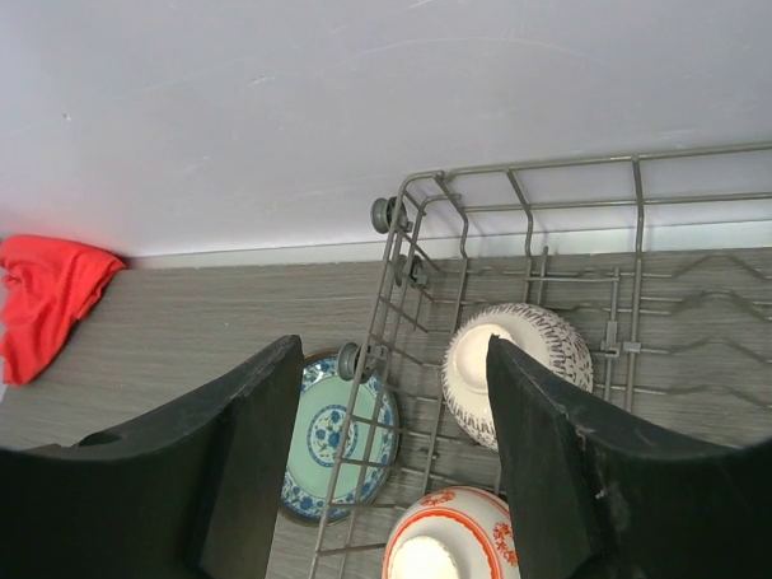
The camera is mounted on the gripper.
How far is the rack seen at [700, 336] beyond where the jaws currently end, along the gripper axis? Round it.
about 11 cm
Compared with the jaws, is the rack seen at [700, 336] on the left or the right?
right
